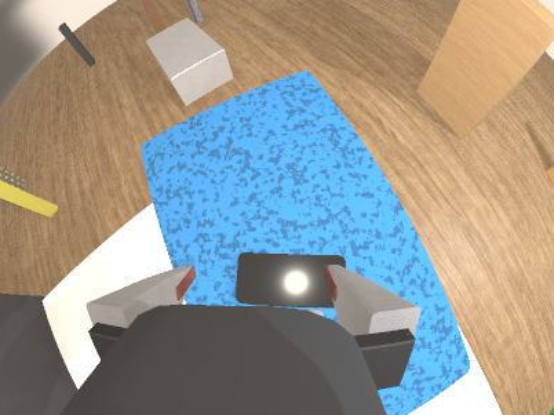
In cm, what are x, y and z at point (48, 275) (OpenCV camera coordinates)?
(-158.7, 44.1, 121.7)

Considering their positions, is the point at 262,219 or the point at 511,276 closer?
the point at 262,219

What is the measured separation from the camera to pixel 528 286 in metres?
0.945

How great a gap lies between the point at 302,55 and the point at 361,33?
0.572 m

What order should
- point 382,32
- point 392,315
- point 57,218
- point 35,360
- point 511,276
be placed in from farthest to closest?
point 382,32 → point 57,218 → point 511,276 → point 35,360 → point 392,315

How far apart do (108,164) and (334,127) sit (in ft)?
5.109

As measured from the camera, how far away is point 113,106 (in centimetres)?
156.4

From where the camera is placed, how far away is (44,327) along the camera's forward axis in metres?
0.341

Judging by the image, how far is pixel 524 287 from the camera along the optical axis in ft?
3.112

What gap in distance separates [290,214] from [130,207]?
1.247 metres

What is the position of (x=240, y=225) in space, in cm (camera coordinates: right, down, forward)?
(-5.6, 2.7, 38.8)

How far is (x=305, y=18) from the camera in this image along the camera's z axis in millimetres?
1671

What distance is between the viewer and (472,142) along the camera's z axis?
124.1 cm

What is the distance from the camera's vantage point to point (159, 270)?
1.241ft

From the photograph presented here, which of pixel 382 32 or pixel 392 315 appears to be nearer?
pixel 392 315

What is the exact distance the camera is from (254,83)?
1468 millimetres

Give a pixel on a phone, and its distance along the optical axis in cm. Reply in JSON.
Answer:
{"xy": [284, 279], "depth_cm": 35.1}

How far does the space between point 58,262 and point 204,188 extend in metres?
1.626
